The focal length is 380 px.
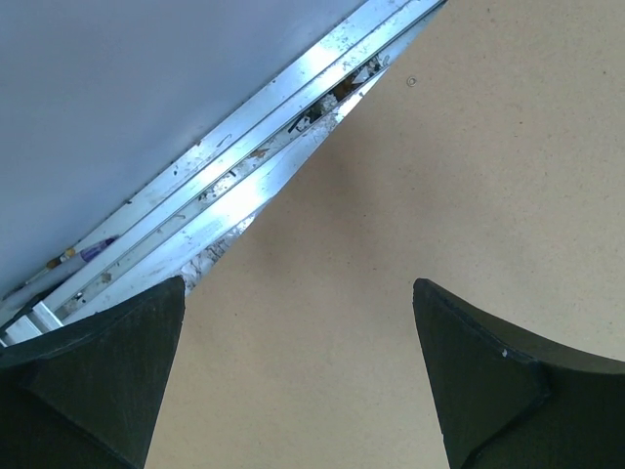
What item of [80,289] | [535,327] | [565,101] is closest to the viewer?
[565,101]

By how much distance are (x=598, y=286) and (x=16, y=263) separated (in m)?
0.33

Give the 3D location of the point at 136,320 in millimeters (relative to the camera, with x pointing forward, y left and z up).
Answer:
(109, 51, -23)

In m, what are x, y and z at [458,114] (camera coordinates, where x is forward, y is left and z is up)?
(0.186, -0.070, 0.061)

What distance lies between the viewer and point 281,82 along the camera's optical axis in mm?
226

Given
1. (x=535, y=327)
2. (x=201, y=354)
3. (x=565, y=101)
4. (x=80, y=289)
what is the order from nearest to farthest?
(x=565, y=101) → (x=535, y=327) → (x=201, y=354) → (x=80, y=289)

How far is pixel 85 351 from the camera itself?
0.09 m

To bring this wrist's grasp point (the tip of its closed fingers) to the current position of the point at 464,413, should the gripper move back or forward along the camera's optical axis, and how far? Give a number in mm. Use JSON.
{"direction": "back", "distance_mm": 49}

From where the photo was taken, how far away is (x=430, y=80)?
184 mm

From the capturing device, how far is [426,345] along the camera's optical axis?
0.438 ft

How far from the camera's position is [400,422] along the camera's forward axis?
9.10 inches

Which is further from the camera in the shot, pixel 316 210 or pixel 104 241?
pixel 104 241

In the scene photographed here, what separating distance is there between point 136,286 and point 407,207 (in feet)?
0.59

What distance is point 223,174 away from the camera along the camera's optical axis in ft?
0.74

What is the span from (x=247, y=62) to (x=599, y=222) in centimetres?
19.5

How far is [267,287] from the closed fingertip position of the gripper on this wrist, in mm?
72

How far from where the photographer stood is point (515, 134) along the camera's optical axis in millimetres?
186

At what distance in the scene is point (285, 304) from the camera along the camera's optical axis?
0.719 ft

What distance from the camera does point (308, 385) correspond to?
23.1 cm

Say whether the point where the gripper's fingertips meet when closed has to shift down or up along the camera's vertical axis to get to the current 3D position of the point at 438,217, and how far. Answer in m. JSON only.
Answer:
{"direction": "up", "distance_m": 0.030}

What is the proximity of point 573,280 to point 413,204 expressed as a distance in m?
0.10

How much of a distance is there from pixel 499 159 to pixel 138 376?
0.18m

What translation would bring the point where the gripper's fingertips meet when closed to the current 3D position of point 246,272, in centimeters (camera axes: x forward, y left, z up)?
(6.7, 3.2, 0.0)

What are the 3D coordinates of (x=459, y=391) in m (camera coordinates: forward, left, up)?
(0.104, -0.039, -0.041)

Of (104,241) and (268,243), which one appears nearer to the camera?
(268,243)

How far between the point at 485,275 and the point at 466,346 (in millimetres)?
118

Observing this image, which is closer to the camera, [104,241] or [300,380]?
[300,380]
